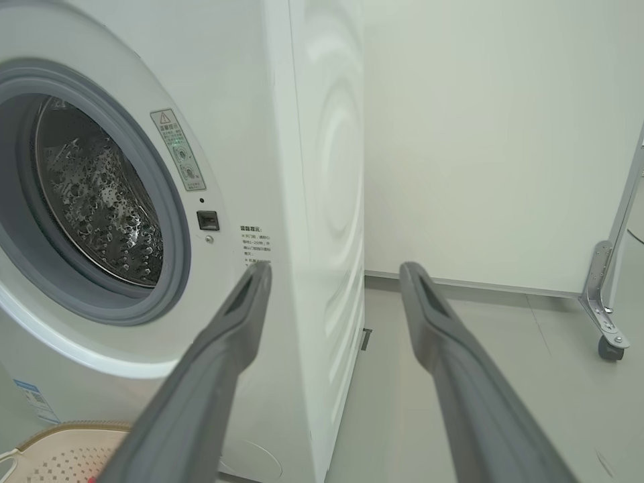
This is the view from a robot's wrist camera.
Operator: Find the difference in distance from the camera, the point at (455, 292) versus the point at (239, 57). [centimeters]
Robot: How much farther the point at (455, 292) is than the point at (239, 57) from the camera: 74.9 centimetres.
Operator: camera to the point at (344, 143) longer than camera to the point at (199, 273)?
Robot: Yes
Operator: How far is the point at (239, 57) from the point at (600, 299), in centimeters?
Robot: The 3D distance between the point at (239, 57) and the point at (600, 299) comes to 100.4 centimetres.
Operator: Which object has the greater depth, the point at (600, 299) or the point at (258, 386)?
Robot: Of the point at (600, 299) and the point at (258, 386), the more distant from the viewpoint is the point at (600, 299).
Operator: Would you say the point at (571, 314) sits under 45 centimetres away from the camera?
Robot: No
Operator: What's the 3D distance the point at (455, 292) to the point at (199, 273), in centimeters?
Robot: In the real scene, the point at (455, 292) and the point at (199, 273) are separated by 85.9 centimetres, point to point.
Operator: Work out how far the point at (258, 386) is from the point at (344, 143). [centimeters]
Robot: distance from the point at (258, 386) to the point at (344, 143) is roughly 36.9 centimetres
